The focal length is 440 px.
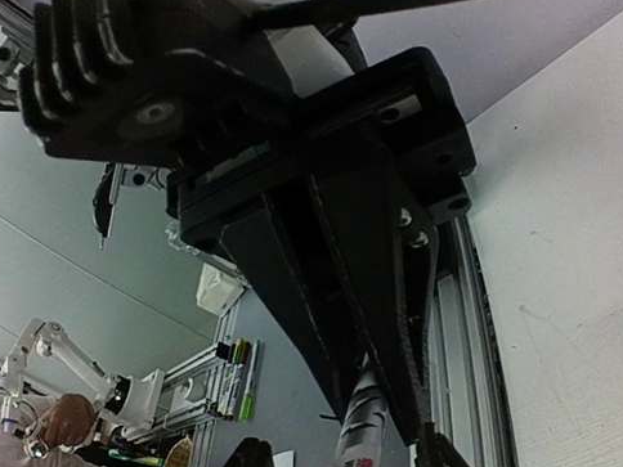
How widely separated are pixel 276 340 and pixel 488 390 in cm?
41.9

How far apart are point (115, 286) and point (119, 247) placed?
23.7 cm

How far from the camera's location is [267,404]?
63.6 cm

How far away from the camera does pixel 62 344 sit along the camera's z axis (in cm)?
87.6

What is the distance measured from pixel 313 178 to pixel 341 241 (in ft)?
0.064

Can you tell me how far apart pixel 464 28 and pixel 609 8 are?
0.223 meters

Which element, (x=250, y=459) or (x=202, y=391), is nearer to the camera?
(x=250, y=459)

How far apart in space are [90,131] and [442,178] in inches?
4.69

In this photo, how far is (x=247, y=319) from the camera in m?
0.843

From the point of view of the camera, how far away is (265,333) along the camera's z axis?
29.73 inches

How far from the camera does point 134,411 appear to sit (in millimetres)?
919

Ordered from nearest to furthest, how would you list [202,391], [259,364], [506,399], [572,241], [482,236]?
[506,399] < [572,241] < [482,236] < [259,364] < [202,391]

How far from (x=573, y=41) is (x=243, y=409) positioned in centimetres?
74.4

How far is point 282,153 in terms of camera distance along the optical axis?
0.132 meters

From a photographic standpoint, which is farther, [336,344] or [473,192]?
[473,192]

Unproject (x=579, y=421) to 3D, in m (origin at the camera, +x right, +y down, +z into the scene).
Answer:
(0.207, 0.148, 0.279)

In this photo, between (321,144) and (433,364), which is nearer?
(321,144)

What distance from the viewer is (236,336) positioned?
0.844m

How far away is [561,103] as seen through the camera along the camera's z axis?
0.473 m

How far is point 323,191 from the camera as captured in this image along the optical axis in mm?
120

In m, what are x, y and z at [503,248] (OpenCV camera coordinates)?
(0.205, 0.017, 0.443)

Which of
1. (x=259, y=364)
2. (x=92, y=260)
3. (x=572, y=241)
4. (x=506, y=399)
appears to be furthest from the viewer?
(x=92, y=260)

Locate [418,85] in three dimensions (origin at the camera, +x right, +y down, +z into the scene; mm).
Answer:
(32, -45, 125)
